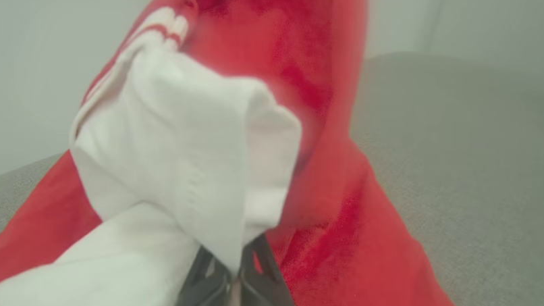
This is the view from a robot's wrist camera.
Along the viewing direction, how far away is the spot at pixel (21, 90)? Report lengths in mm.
392 millimetres.
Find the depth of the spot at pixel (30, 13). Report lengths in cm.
Approximately 37 centimetres.
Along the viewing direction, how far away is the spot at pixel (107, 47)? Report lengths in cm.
46 centimetres, roughly.
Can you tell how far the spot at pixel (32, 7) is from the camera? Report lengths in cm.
I'd say 37 centimetres.
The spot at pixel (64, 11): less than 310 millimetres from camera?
No
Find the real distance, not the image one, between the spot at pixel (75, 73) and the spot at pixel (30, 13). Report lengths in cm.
roughly 8 centimetres
